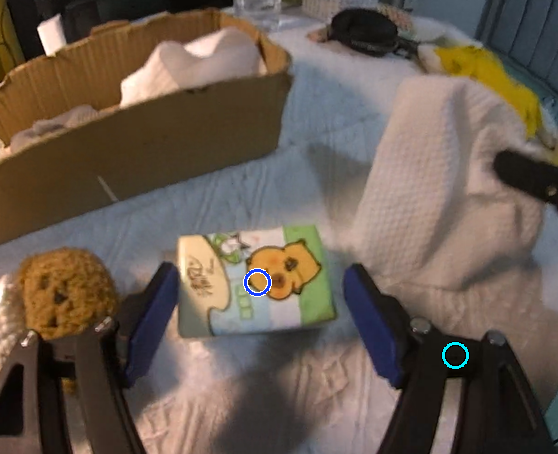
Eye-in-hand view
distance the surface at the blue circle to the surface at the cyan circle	7.9 centimetres
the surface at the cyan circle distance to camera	6.9 centimetres
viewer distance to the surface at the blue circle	11.1 centimetres
